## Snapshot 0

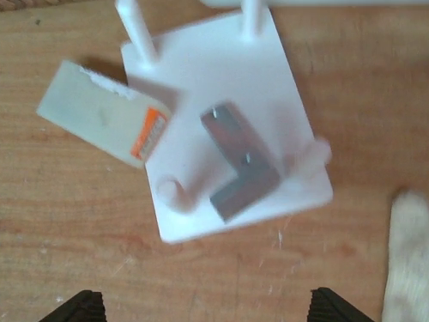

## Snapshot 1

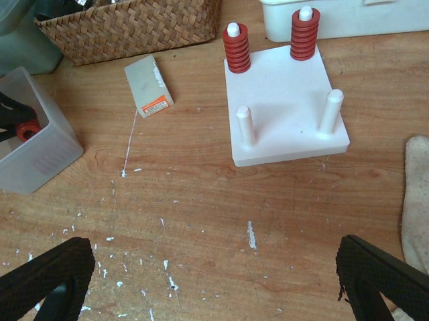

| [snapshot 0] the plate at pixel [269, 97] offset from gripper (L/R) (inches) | right 1.7 |
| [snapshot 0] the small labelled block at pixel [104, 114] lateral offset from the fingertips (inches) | left 2.9 |
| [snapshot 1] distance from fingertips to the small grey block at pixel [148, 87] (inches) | 12.1 |
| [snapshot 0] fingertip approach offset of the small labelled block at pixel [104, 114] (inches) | 6.3 |
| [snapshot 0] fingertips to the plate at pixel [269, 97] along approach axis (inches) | 6.9 |
